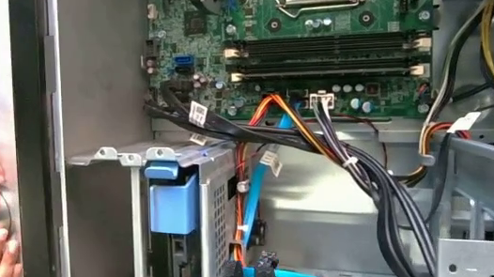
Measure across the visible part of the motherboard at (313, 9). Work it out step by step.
Actual span ≈ 24.1 cm
Opposite edges: (147, 9), (433, 9)
Span in the image = 433 − 147 = 286 px
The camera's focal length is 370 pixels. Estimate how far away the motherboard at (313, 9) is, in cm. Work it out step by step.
Distance = focal length × actual span ÷ span in the image = 370 × 24.1 ÷ 286 = 31.2 cm
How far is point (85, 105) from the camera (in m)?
0.268
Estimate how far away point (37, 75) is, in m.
0.201
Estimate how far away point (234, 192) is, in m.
0.277
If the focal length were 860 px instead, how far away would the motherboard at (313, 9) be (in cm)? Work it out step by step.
Distance = focal length × actual span ÷ span in the image = 860 × 24.1 ÷ 286 = 72.5 cm
